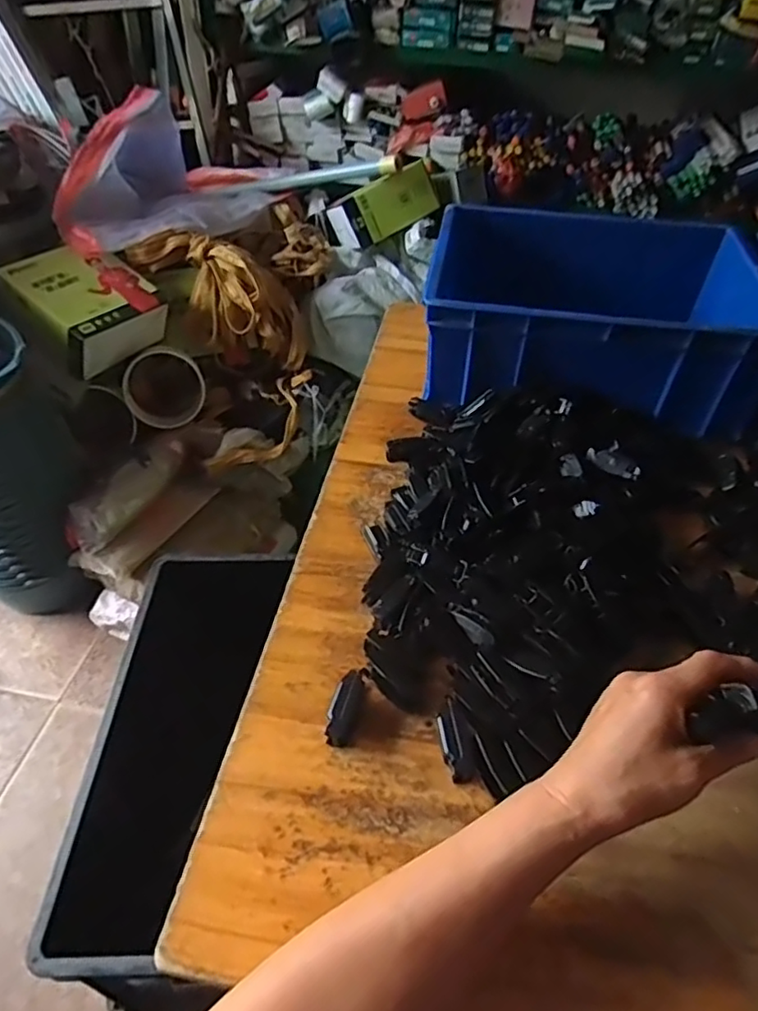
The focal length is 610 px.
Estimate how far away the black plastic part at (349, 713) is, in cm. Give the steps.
Edge pixels: (360, 670), (334, 747)
True size ~ 5.4 cm
Apparent size = sqrt((360 - 334)**2 + (747 - 670)**2) = 81 px
Depth = focal length * true size / apparent size = 610 * 5.4 / 81 = 40.7 cm
